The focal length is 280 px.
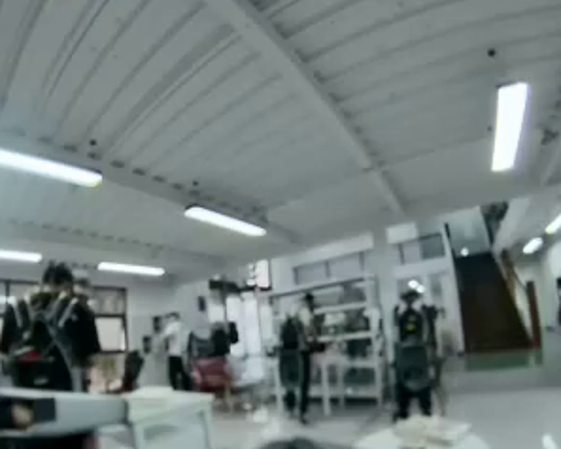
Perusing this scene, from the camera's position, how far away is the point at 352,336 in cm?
365.3

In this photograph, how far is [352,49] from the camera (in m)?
1.87

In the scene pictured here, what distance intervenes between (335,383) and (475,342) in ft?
10.61

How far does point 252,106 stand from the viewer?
7.689 ft

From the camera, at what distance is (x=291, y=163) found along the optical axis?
315.1 centimetres

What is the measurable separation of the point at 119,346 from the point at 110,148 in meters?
4.24

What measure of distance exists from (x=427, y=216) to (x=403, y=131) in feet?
6.00

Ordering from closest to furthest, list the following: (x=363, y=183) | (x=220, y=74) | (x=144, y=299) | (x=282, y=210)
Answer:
(x=220, y=74) → (x=363, y=183) → (x=282, y=210) → (x=144, y=299)

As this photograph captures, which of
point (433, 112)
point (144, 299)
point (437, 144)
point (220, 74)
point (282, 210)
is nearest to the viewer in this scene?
point (220, 74)

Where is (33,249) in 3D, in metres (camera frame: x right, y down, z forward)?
(-4.052, 0.179, 3.880)

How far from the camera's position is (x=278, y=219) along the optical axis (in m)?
4.57

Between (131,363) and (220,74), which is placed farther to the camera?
(131,363)

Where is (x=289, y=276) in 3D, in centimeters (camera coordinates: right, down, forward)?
(20.9, 114.0, 621.4)

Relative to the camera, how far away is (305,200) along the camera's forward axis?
4033 mm

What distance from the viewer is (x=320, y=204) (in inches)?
164.28

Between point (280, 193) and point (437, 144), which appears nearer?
point (437, 144)

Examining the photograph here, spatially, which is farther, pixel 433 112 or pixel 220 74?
pixel 433 112

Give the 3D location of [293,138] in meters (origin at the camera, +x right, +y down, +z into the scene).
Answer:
(0.122, -0.826, 2.772)

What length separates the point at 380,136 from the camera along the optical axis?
278.0 centimetres

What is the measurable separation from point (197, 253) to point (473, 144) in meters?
4.85

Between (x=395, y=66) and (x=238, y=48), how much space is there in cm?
110.2

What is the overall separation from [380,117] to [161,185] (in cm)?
235.0

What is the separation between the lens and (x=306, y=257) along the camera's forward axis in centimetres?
620.5
